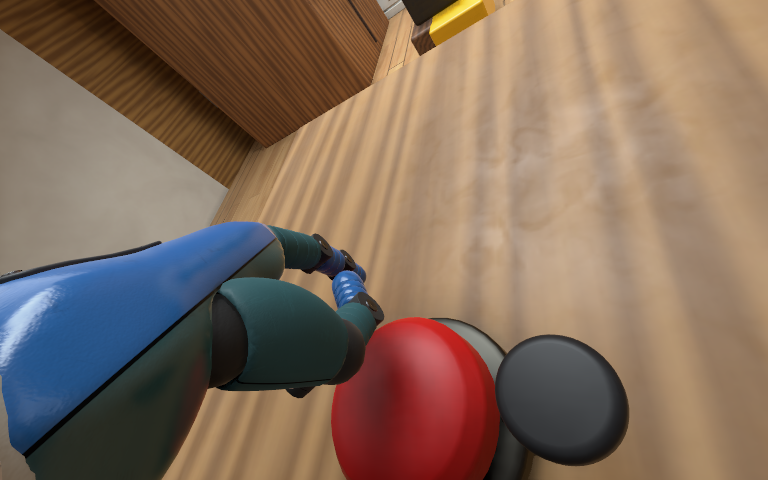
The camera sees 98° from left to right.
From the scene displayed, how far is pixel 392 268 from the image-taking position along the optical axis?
0.276 metres

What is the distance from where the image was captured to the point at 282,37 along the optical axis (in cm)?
224.9

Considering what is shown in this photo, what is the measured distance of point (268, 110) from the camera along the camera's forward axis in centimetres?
277.6

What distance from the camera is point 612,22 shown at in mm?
276

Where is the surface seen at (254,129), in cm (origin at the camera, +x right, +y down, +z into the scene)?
(-115.6, -98.6, 297.5)

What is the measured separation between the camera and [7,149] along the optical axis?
2.028 m

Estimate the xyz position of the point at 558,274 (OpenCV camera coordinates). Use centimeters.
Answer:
(10.1, 2.0, 19.4)

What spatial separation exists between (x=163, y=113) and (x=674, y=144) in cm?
348.8

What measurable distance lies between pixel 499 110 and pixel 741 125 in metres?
0.161

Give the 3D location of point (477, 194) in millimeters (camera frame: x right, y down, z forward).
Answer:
(74, -36, 263)

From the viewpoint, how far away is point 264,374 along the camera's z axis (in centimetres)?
8.3

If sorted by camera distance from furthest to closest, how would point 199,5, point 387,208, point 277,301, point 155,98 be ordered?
point 155,98 → point 199,5 → point 387,208 → point 277,301

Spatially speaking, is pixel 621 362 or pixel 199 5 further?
pixel 199 5

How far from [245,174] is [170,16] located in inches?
49.57

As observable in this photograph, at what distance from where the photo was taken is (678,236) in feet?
0.553

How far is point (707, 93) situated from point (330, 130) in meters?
0.422

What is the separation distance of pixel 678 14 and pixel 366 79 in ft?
7.965

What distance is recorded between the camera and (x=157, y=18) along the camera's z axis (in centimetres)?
227.0

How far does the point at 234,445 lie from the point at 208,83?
3.035 meters

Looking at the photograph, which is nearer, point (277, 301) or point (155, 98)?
point (277, 301)

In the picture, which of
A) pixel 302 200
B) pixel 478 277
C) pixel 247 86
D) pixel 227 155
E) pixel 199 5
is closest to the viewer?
pixel 478 277

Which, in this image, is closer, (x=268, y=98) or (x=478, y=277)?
(x=478, y=277)

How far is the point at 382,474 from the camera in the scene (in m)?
0.142
